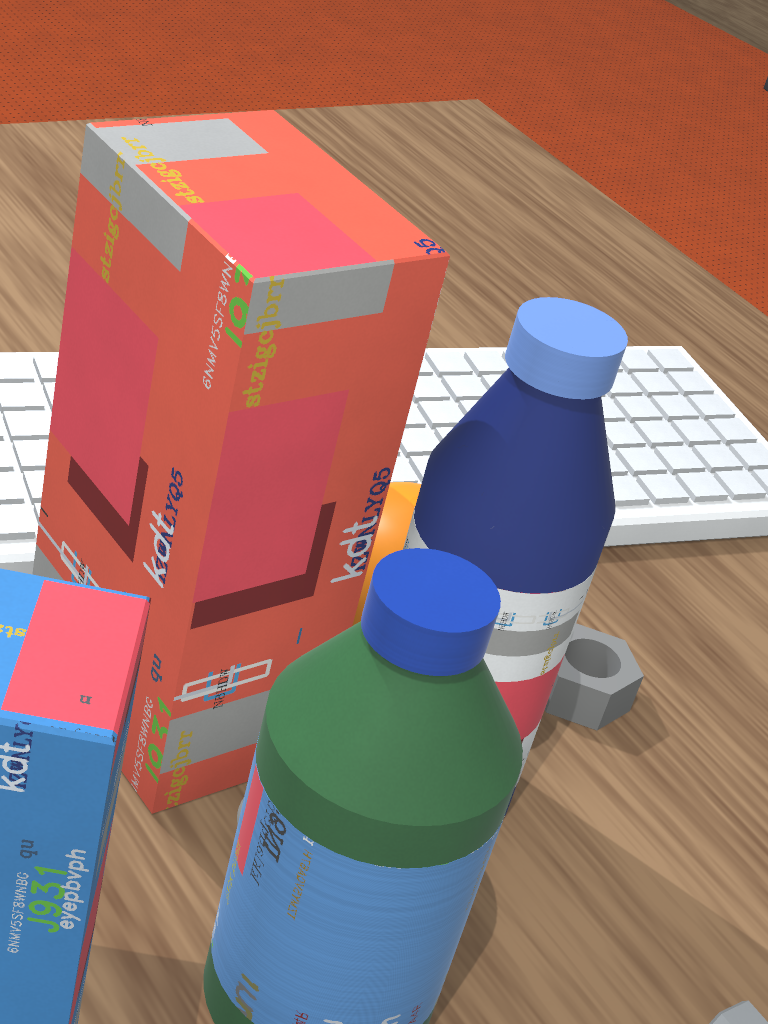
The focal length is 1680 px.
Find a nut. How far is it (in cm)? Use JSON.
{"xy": [594, 679], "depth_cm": 57.1}
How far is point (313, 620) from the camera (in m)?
0.491
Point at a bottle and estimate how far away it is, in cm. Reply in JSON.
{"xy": [369, 810], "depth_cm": 38.1}
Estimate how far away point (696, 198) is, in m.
3.156
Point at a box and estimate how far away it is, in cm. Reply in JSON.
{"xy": [227, 415], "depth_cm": 42.0}
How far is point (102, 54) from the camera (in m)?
3.102
